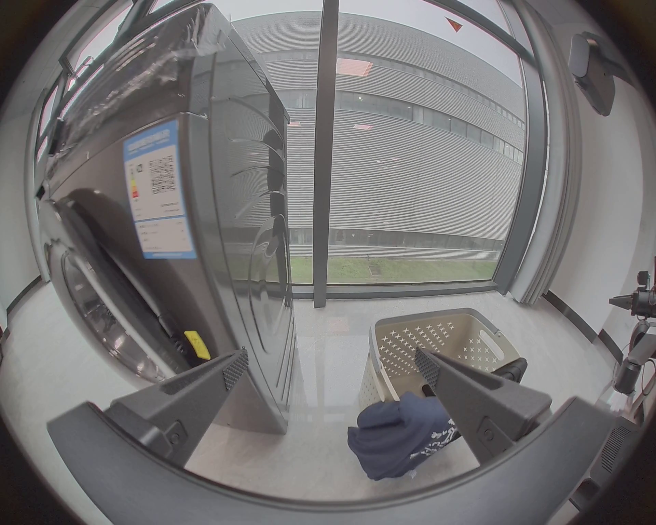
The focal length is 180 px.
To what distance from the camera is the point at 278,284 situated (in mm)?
396

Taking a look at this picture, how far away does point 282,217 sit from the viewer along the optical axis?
1.376ft

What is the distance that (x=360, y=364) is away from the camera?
660 mm

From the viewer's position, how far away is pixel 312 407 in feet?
1.627

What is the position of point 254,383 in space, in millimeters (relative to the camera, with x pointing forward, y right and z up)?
(228, -112, -185)

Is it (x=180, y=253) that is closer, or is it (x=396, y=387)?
(x=180, y=253)

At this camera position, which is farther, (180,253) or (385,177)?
(385,177)

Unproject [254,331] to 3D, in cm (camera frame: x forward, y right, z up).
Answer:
(23.5, -10.6, -10.0)

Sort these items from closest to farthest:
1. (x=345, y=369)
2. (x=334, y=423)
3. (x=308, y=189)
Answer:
(x=334, y=423) → (x=345, y=369) → (x=308, y=189)

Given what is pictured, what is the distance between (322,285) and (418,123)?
0.992m

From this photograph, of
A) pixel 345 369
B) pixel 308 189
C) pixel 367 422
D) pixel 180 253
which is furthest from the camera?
pixel 308 189

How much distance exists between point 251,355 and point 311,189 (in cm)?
74.8

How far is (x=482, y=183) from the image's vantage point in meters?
0.850

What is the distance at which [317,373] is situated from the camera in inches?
24.39

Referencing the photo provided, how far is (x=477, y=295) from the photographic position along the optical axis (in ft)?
3.566

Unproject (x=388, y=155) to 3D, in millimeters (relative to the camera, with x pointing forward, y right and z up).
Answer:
(788, 304, 537)

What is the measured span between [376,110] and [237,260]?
949 millimetres

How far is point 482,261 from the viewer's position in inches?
43.66

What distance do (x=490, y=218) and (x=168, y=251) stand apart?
1.554m

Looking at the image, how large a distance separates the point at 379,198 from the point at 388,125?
38.0cm

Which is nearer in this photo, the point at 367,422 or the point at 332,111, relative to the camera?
the point at 367,422

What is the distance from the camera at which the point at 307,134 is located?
69.2 centimetres

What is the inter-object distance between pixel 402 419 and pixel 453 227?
44.46 inches
